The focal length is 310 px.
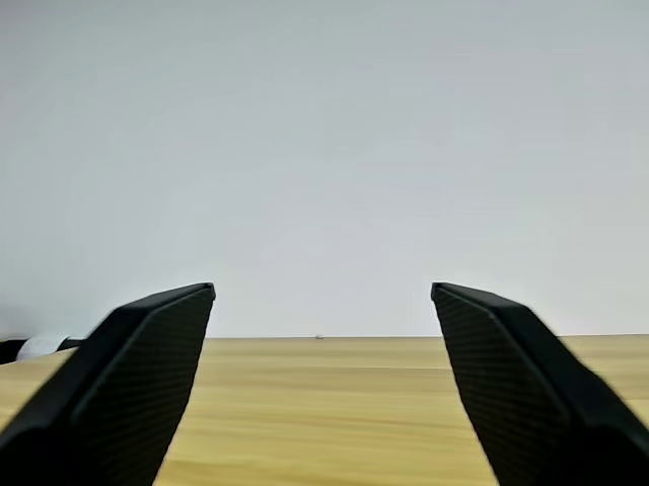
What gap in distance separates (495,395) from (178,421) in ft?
0.254

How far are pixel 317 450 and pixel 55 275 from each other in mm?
1060

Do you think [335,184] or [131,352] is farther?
[335,184]

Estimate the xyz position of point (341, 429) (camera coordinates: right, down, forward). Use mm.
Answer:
(18, 195, 357)

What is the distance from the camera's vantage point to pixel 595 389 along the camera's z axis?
0.167 ft

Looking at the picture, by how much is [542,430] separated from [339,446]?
1.043ft

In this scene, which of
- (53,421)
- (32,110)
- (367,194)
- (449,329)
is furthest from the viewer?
(32,110)

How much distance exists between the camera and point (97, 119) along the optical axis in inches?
34.29

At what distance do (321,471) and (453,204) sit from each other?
587 mm

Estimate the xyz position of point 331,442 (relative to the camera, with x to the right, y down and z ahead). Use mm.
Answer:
(6, 196, 332)

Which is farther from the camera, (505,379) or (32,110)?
(32,110)

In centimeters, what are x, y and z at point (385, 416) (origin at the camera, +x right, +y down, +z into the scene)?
(7.4, 19.1, 37.9)

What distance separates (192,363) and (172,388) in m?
0.011

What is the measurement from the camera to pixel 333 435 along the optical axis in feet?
1.134

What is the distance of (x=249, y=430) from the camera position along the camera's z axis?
1.207ft

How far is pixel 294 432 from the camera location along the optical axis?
1.168ft

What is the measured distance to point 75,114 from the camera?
2.906ft

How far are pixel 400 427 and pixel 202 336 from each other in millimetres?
333

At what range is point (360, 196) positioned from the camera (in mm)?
729

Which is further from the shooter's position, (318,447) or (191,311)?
(318,447)

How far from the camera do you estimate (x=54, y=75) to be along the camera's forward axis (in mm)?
888

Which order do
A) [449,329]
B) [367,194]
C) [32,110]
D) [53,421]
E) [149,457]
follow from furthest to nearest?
[32,110]
[367,194]
[449,329]
[149,457]
[53,421]

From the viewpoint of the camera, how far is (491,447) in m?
0.071
